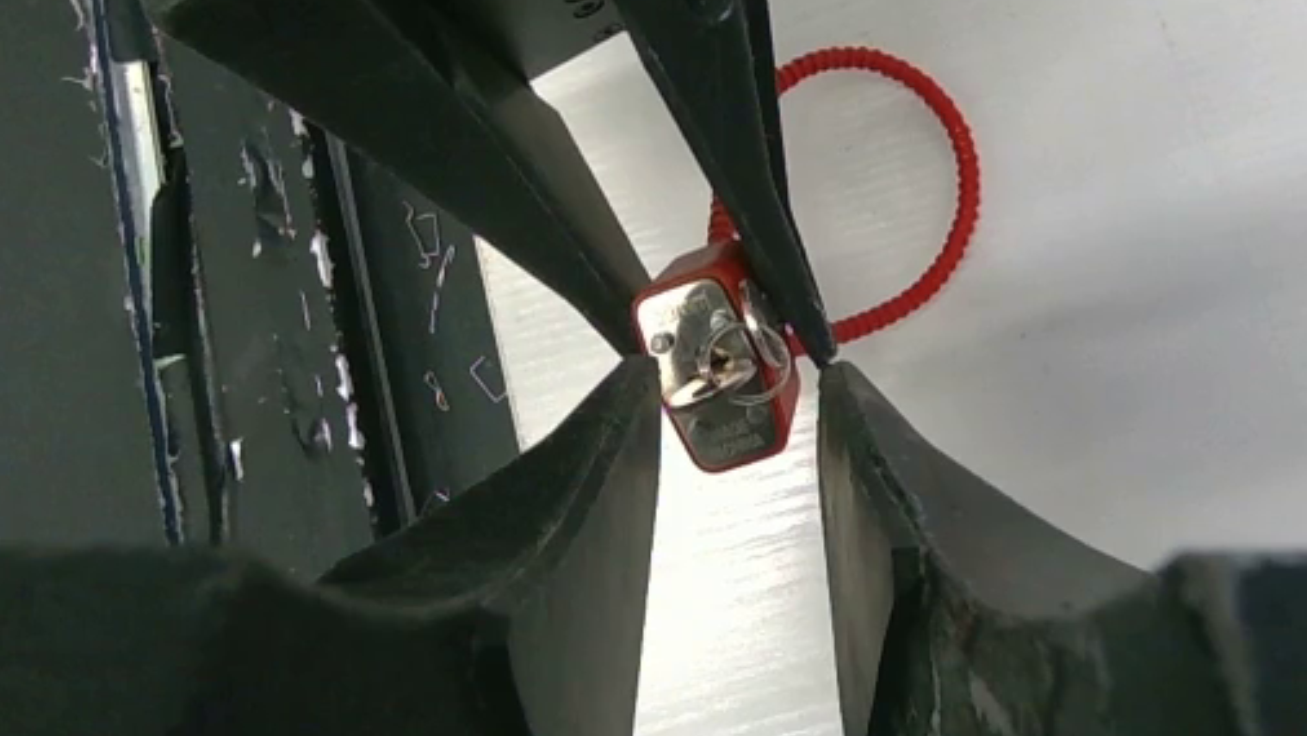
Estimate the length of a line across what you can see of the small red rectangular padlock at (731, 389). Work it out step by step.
Actual span ≈ 3.5 cm
Endpoints: (680, 260), (760, 459)
Apparent span = √((760 − 680)² + (459 − 260)²) = 214 px
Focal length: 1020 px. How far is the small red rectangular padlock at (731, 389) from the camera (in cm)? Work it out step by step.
Distance = focal length × actual span / apparent span = 1020 × 3.5 / 214 = 16.7 cm
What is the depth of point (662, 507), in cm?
26.0
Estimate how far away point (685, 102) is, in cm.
15.2
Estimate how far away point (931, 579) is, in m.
0.070
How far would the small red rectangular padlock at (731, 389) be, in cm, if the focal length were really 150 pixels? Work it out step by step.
Distance = focal length × actual span / apparent span = 150 × 3.5 / 214 = 2.5 cm
